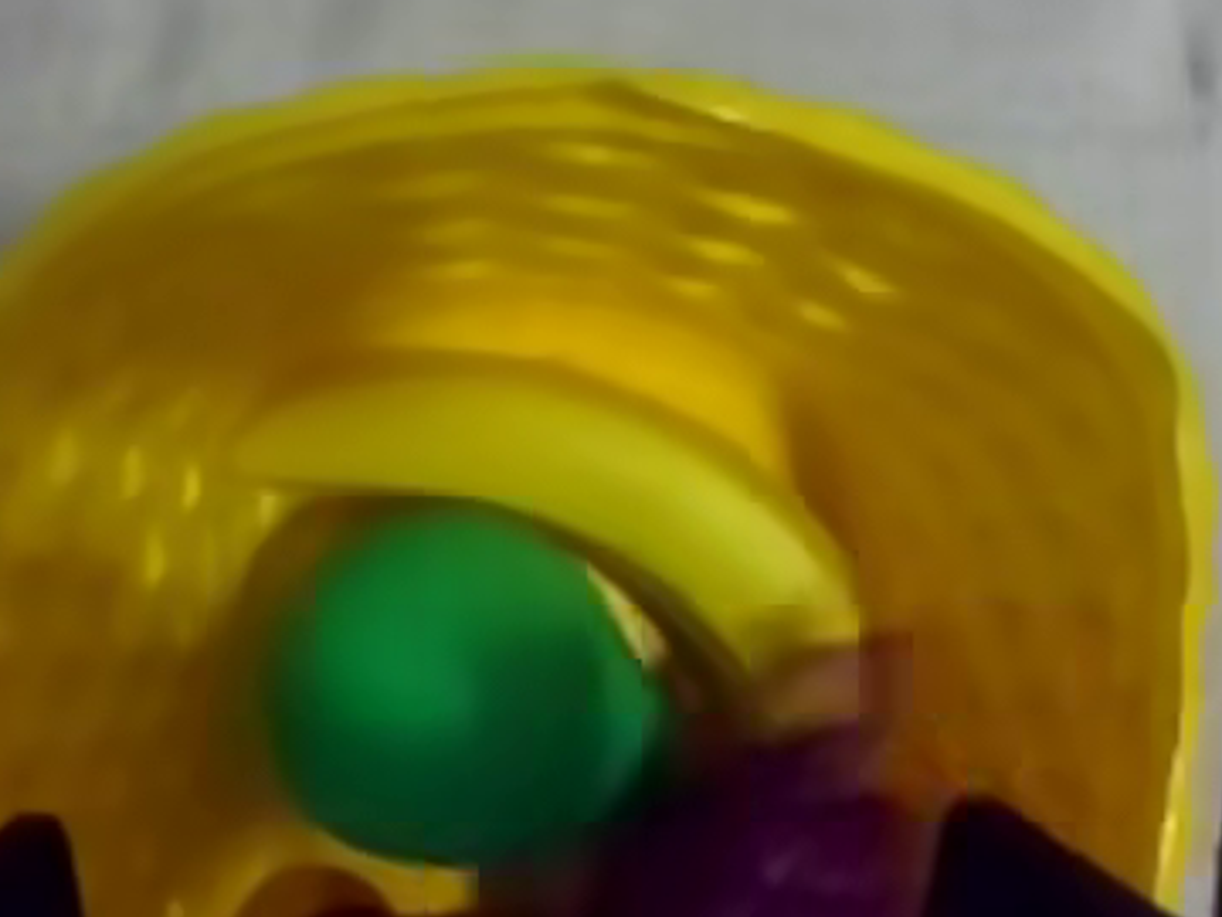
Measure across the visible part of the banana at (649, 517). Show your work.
Physical span ≈ 11.9 cm
Edges: (310, 384), (853, 598)
Apparent span = √((853 − 310)² + (598 − 384)²) = 584 px
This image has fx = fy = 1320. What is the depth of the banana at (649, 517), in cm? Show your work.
Distance = focal length × physical span ÷ apparent span = 1320 × 11.9 ÷ 584 = 26.9 cm
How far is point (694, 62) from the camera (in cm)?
28.9
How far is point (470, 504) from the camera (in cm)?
26.5
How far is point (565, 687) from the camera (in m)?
0.25
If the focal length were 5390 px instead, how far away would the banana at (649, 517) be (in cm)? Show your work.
Distance = focal length × physical span ÷ apparent span = 5390 × 11.9 ÷ 584 = 109.8 cm
